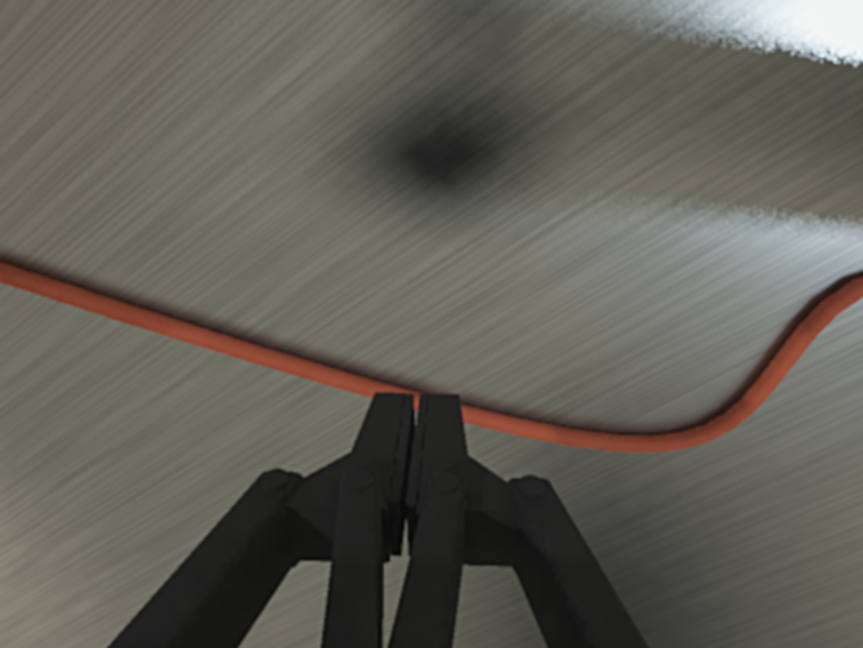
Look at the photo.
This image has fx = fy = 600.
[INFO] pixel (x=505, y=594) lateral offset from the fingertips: 3.0 cm to the right
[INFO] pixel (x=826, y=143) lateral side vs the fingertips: Right
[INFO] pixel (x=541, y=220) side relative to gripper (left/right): Right
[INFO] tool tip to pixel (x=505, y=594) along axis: 7.5 cm
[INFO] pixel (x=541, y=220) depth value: 19.0 cm
